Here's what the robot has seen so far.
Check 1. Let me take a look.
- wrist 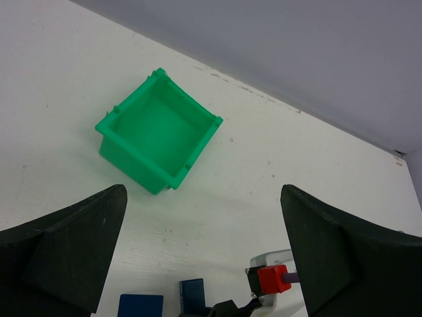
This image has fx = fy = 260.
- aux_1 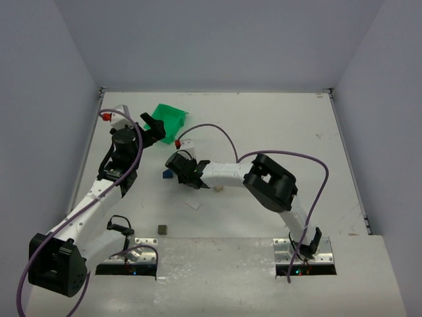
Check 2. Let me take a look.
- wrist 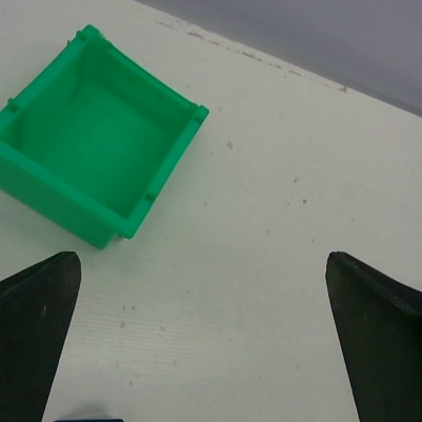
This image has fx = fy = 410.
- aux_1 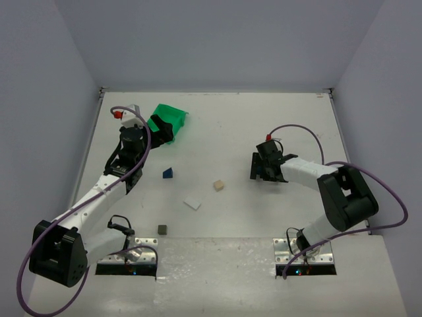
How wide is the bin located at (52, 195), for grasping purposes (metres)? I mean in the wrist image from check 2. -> 0.12m
